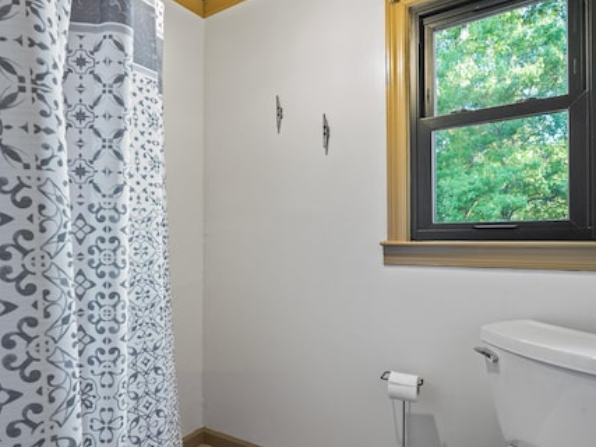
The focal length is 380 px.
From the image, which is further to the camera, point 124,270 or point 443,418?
point 443,418

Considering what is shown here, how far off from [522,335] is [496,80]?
946 mm

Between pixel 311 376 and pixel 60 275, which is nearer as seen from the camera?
pixel 60 275

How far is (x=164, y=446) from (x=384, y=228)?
1.12 m

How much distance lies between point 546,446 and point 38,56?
1.48 m

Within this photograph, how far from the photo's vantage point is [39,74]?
0.47 meters

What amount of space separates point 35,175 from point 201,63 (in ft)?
6.20

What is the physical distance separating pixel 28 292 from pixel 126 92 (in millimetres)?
447

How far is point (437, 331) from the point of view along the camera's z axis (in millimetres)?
1486

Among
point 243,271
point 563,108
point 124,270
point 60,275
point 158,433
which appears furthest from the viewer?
point 243,271

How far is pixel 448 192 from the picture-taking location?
1559 mm

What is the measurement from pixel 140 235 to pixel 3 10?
2.20 ft

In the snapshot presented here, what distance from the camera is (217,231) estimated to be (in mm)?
2063

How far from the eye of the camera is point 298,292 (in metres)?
1.80

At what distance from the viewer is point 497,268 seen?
140 centimetres

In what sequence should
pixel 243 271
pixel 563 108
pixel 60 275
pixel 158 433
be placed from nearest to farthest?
pixel 60 275, pixel 158 433, pixel 563 108, pixel 243 271

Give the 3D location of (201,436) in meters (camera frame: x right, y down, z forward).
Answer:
(-0.54, 1.18, 2.03)

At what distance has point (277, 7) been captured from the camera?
6.26 feet

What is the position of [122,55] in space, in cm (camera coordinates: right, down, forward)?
(-35, -33, 73)

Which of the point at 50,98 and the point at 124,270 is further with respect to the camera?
the point at 124,270

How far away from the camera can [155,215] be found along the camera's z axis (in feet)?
3.63

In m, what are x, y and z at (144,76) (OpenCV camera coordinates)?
(-0.44, -0.42, 1.06)

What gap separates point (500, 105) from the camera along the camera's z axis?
1475mm
